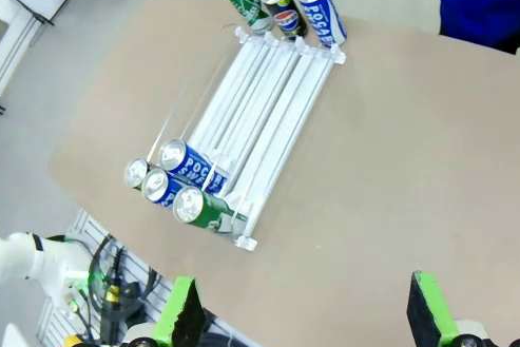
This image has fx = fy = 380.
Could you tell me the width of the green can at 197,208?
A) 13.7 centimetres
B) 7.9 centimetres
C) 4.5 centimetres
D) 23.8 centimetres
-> C) 4.5 centimetres
